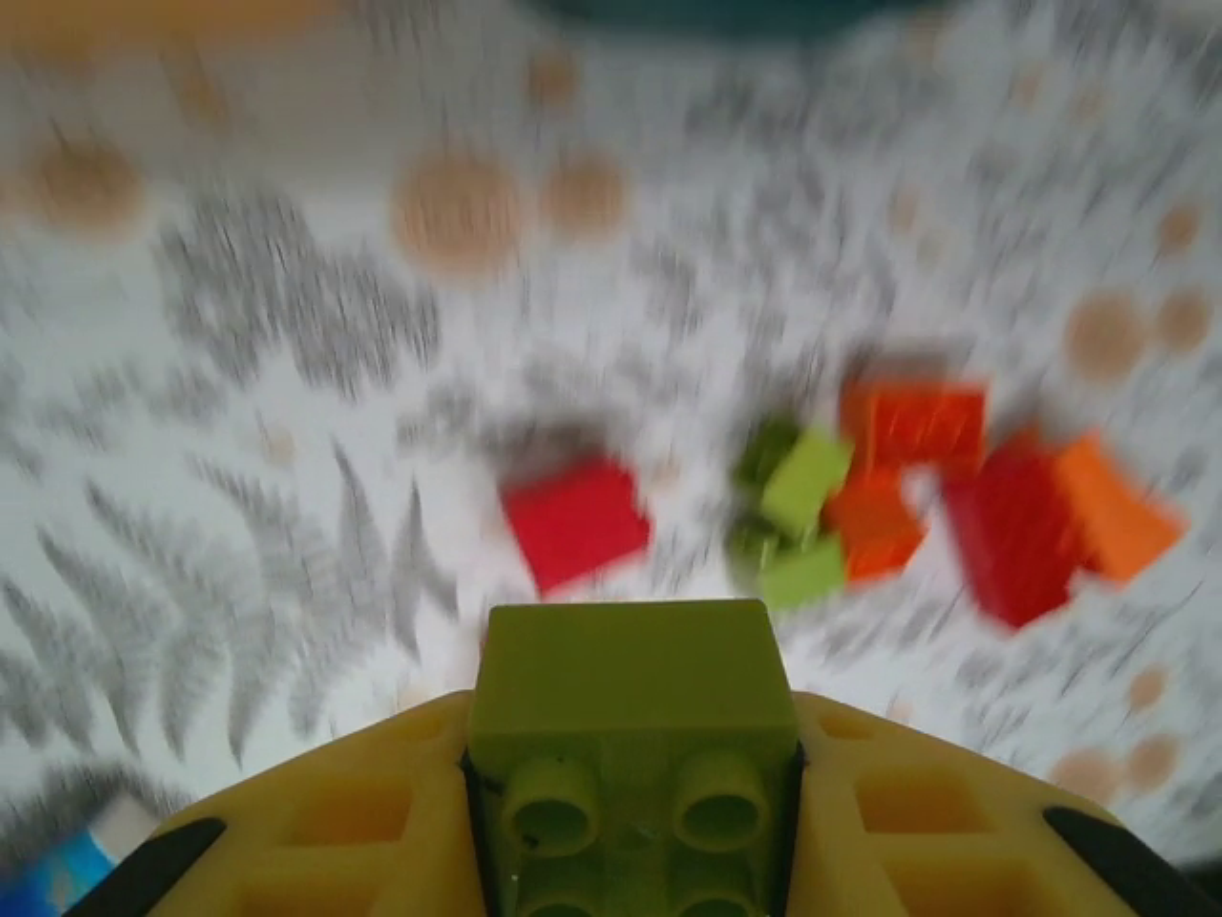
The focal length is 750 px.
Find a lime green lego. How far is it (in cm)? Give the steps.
Position in the image: (631, 765)
Opposite edges: (468, 758), (795, 758)
Apparent size = 795 - 468 = 327 px
Physical size: about 3.2 cm
Depth = focal length * physical size / apparent size = 750 * 3.2 / 327 = 7.3 cm
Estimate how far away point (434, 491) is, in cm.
24.9
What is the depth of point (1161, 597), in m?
0.33
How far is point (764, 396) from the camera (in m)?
0.27
